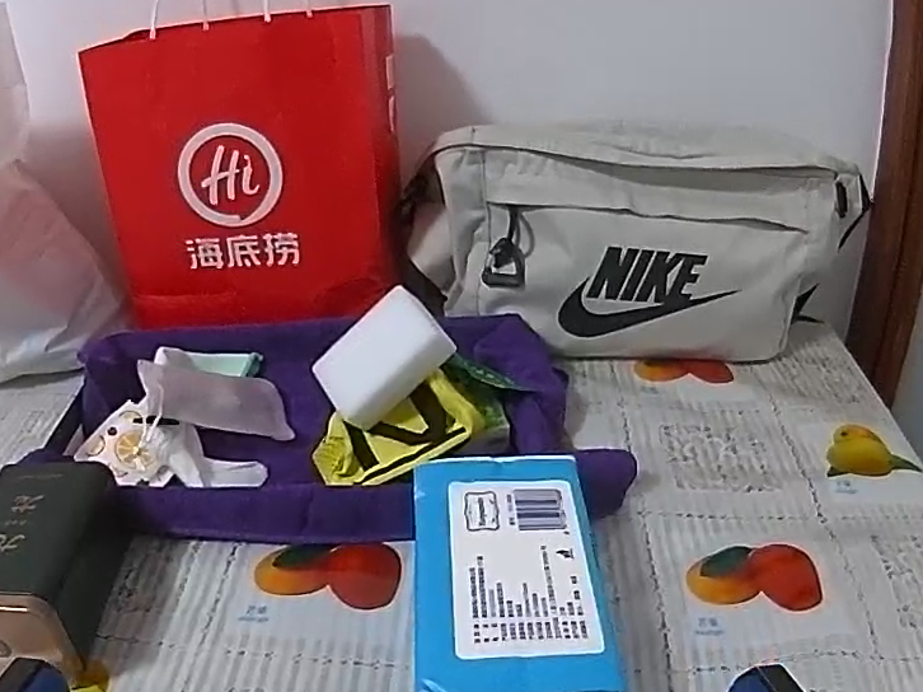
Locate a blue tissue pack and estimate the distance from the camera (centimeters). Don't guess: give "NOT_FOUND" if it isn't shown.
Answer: (518, 598), 34.4 cm
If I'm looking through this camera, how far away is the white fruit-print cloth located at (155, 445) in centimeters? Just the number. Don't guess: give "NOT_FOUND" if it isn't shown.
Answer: 49.7
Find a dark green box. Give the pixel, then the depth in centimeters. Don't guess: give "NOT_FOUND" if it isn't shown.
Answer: (28, 566), 36.8 cm
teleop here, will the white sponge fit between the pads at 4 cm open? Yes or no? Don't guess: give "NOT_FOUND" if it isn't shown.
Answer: no
